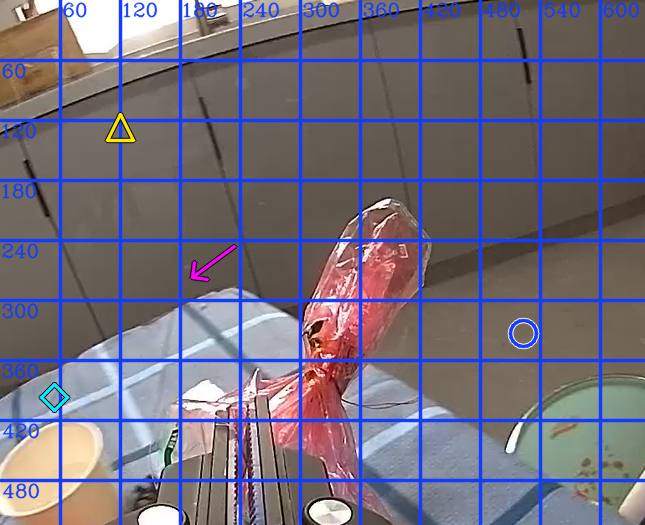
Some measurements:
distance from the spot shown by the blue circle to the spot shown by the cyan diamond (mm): 1041
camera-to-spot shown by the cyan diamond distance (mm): 429
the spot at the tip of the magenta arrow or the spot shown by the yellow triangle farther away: spot at the tip of the magenta arrow
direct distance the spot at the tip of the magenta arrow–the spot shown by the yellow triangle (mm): 406
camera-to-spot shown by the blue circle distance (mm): 1166
